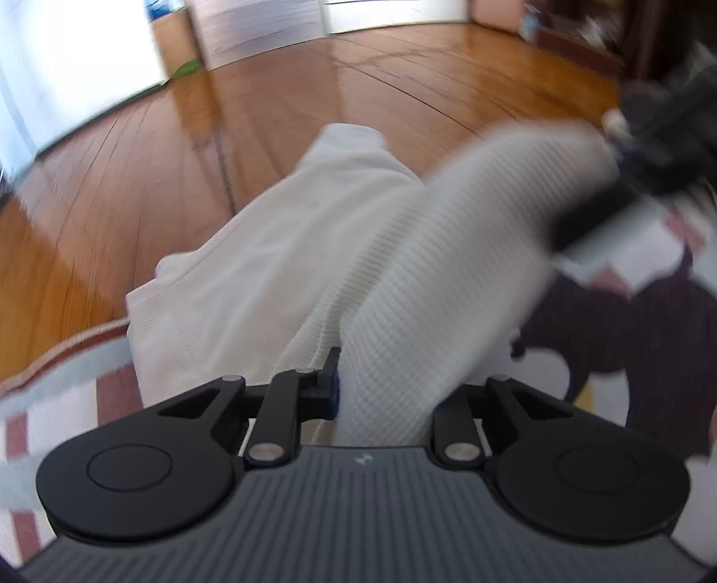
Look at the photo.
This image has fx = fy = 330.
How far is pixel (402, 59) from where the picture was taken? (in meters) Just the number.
0.747
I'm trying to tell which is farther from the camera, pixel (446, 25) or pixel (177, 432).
pixel (446, 25)
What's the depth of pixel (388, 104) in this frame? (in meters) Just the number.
0.551
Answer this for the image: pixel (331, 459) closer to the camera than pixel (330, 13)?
Yes.
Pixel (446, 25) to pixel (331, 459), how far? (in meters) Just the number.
1.697
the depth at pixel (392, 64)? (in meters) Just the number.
0.723
